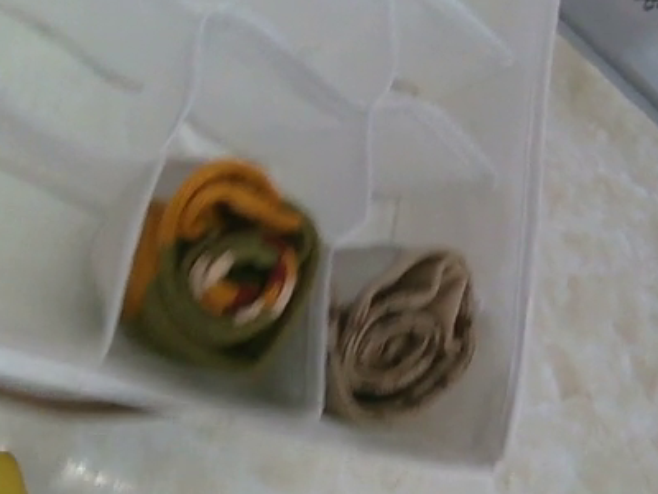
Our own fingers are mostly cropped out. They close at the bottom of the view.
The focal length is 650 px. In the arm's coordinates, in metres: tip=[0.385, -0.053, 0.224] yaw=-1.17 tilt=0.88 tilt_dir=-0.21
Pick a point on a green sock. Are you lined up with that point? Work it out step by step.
Green sock: at (222, 267)
Going straight down, the gripper lands at: (53, 434)
Offset right in the image ~ 0.024 m
Offset up in the image ~ 0.054 m
Image right, in the arm's axes = (cos(yaw), sin(yaw)) = (cos(-1.17), sin(-1.17)) = (0.390, -0.921)
Image up, in the arm's axes = (-sin(yaw), cos(yaw)) = (0.921, 0.390)
Move = offset right * image right + offset up * image up = 0.024 * (0.390, -0.921) + 0.054 * (0.921, 0.390) = (0.059, -0.001) m
Target = tip + move = (0.385, -0.053) + (0.059, -0.001) = (0.444, -0.054) m
Distance to move = sqrt(0.059**2 + (-0.001)**2) = 0.059 m
Lined up (within 0.02 m)? 0.059 >= 0.02, so no
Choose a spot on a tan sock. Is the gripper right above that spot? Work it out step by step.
Tan sock: at (403, 333)
Going straight down, the gripper lands at: (53, 434)
Offset right in the image ~ 0.106 m
Offset up in the image ~ 0.040 m
Image right, in the arm's axes = (cos(yaw), sin(yaw)) = (cos(-1.17), sin(-1.17)) = (0.390, -0.921)
Image up, in the arm's axes = (-sin(yaw), cos(yaw)) = (0.921, 0.390)
Move = offset right * image right + offset up * image up = 0.106 * (0.390, -0.921) + 0.040 * (0.921, 0.390) = (0.078, -0.082) m
Target = tip + move = (0.385, -0.053) + (0.078, -0.082) = (0.463, -0.135) m
Distance to move = sqrt(0.078**2 + (-0.082)**2) = 0.113 m
Lined up (within 0.02 m)? 0.113 >= 0.02, so no
